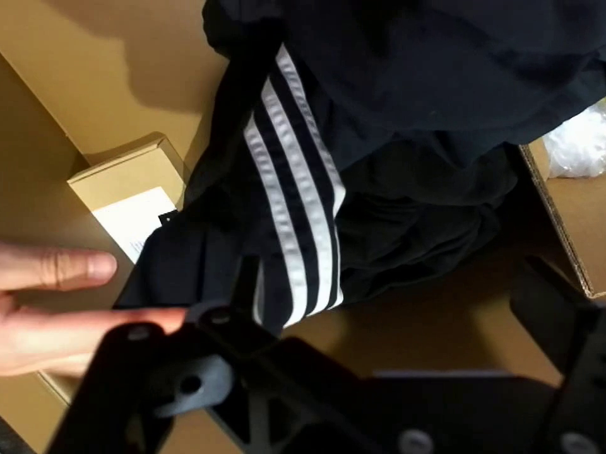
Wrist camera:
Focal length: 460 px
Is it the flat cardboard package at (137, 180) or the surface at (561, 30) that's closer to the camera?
surface at (561, 30)
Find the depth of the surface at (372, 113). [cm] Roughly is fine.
29
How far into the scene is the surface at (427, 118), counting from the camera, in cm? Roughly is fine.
28
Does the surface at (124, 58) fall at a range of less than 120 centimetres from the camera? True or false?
true
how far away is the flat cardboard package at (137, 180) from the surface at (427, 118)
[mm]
435
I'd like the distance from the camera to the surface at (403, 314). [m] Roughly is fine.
0.51
